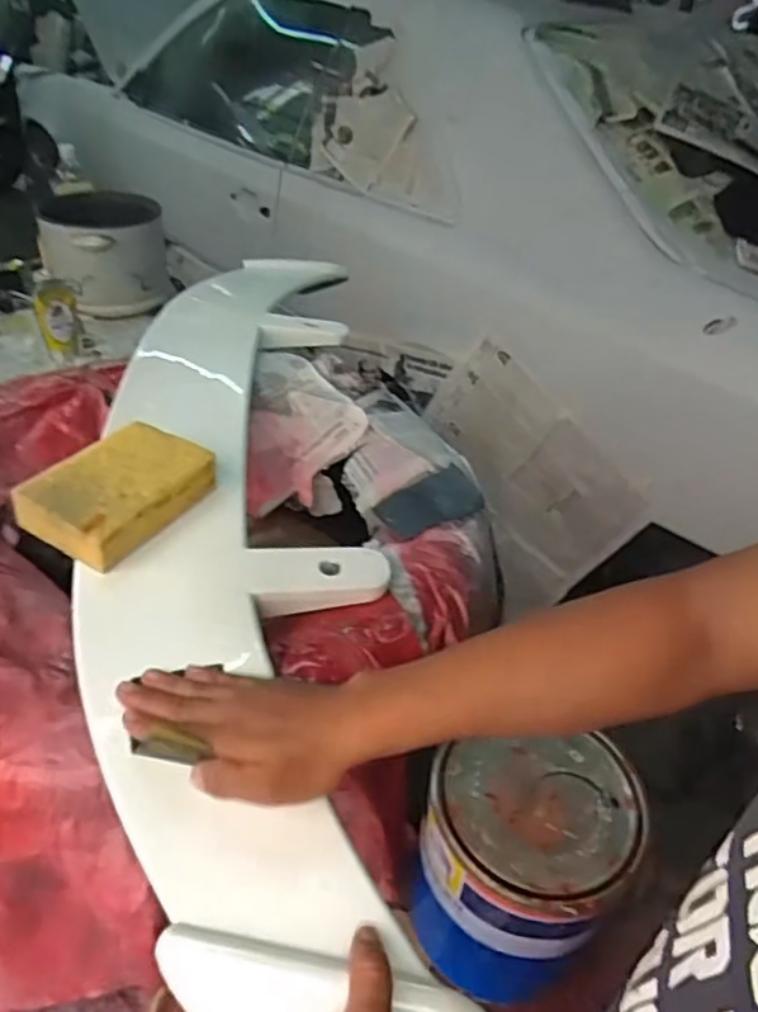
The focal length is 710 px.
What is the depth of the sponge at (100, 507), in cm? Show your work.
Edge pixels: (39, 540), (205, 448)
Actual span ≈ 17.4 cm
Apparent span = √((205 − 39)² + (540 − 448)²) = 190 px
Distance from the camera = focal length × actual span ÷ apparent span = 710 × 17.4 ÷ 190 = 65.0 cm
